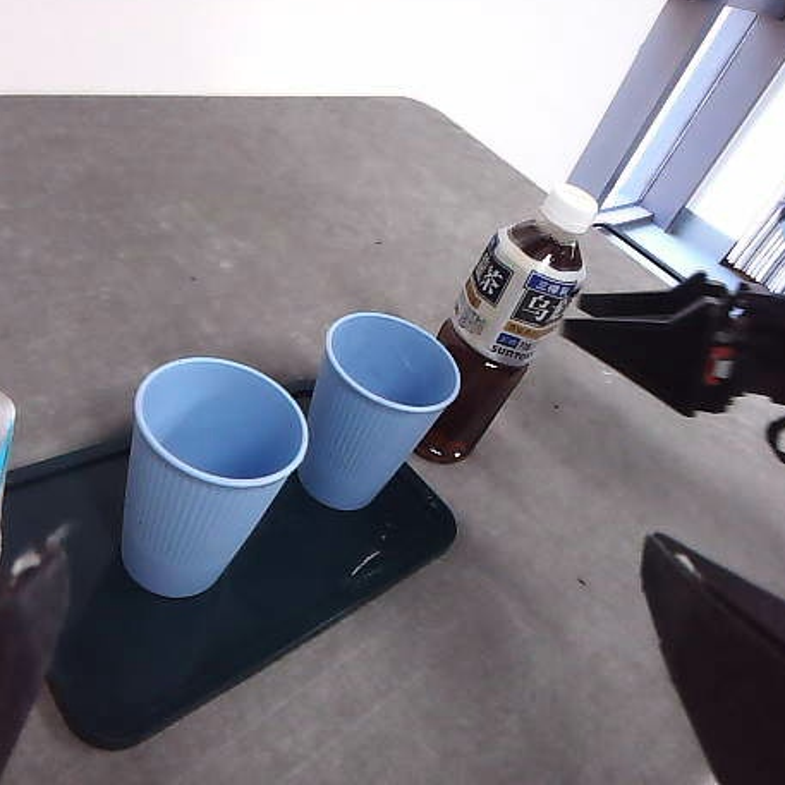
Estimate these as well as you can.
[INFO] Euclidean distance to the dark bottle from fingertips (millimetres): 367
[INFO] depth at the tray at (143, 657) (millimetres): 383
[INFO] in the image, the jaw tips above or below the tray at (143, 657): above
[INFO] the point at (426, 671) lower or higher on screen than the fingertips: lower
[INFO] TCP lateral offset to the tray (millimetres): left 105
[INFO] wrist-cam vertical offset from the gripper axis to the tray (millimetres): down 193
